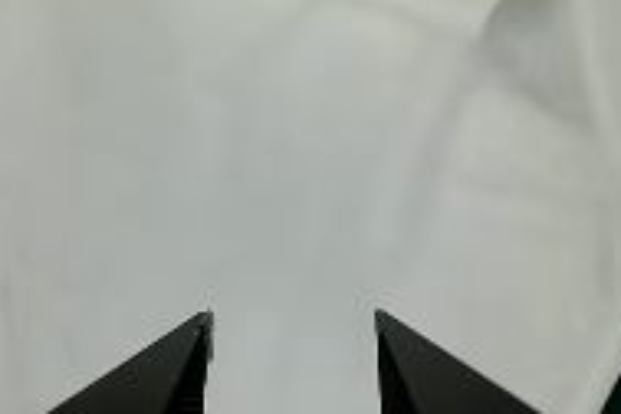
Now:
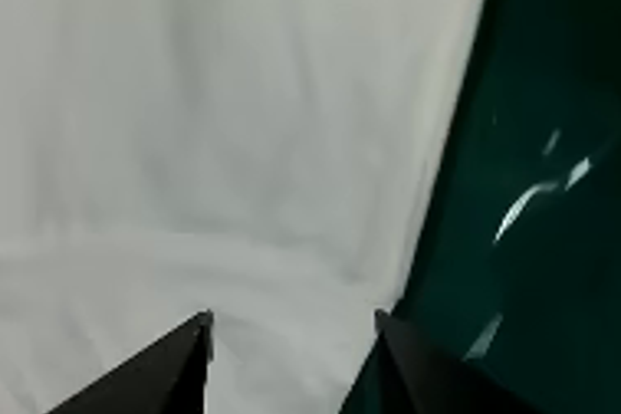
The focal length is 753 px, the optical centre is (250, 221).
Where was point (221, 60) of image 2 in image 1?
hidden
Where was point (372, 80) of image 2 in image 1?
hidden
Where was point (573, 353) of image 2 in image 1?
out of view
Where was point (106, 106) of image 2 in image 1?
[264, 355]
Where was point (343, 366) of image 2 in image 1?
out of view
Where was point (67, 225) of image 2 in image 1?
out of view
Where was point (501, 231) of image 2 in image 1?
out of view
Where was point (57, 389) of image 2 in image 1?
out of view
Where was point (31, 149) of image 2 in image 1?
hidden
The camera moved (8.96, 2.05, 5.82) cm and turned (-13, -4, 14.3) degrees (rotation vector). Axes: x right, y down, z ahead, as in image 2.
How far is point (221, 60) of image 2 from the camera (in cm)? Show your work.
In image 1: hidden, so can't triangulate
Depth by eye ≈ 25.5 cm
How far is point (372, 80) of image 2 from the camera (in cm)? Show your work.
In image 1: hidden, so can't triangulate
Depth by eye ≈ 23.7 cm
